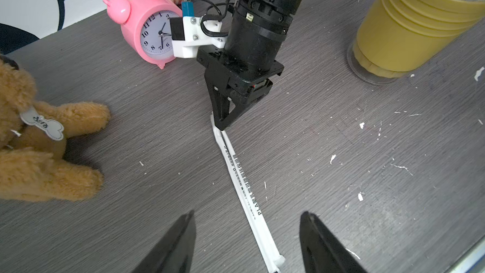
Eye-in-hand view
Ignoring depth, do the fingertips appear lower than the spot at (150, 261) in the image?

No.

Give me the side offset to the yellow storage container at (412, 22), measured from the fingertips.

20.3 centimeters to the right or so.

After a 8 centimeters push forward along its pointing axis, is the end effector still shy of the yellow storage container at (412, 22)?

Yes.

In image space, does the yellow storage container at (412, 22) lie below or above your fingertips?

In the picture, the yellow storage container at (412, 22) is above the fingertips.

